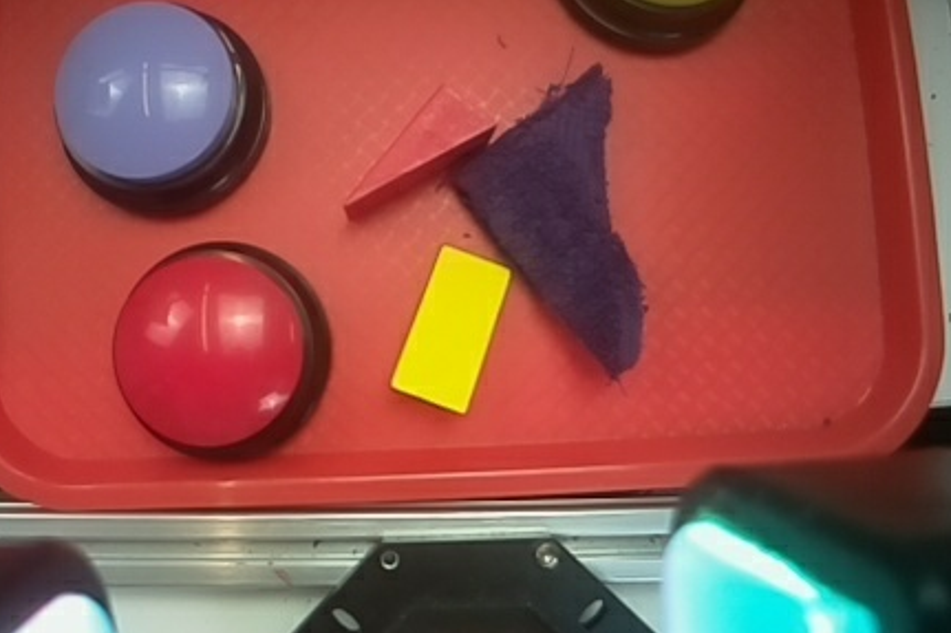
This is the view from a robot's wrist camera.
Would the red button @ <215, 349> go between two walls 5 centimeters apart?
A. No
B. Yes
A
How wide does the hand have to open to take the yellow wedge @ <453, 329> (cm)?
3.1 centimeters
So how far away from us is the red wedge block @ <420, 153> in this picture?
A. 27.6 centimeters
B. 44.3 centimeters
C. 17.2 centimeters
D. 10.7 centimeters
A
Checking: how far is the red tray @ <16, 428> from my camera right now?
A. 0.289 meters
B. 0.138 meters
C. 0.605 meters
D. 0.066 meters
A
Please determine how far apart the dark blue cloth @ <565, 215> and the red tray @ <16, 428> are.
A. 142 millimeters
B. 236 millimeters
B
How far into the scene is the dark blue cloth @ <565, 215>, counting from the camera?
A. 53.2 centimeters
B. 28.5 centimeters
B
